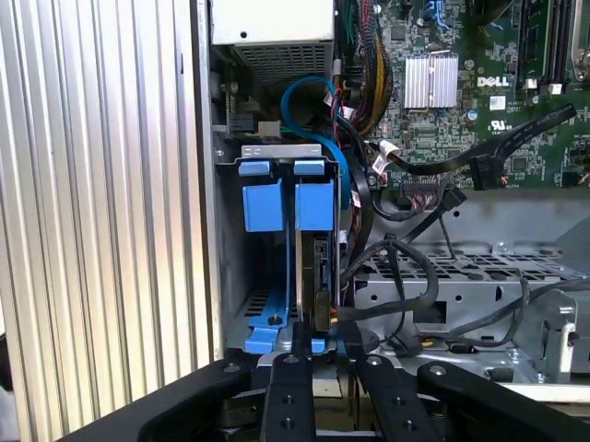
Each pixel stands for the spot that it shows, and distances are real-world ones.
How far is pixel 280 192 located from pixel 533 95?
0.252 m

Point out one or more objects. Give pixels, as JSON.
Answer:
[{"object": "black disk wire", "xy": [430, 283]}]

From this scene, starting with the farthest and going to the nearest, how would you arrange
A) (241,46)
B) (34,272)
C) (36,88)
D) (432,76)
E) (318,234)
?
(34,272), (36,88), (432,76), (318,234), (241,46)

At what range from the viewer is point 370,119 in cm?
26.5

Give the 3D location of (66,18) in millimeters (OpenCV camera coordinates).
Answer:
(-222, -200, 350)

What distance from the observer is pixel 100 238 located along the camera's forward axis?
38.0 centimetres

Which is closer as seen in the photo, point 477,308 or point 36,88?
point 477,308

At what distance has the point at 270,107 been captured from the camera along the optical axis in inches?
10.70

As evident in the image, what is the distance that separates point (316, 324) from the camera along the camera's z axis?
0.216 m

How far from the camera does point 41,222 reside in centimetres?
38.5

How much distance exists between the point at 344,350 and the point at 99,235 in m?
0.334

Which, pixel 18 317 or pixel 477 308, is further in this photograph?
pixel 18 317

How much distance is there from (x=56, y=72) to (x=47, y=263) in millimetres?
200

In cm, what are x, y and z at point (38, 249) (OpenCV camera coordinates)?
(-27.7, 2.6, 38.7)

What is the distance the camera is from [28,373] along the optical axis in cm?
40.9

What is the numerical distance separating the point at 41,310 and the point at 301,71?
38.0 cm

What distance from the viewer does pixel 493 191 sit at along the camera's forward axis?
1.110 feet

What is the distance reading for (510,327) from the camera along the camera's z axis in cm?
25.7
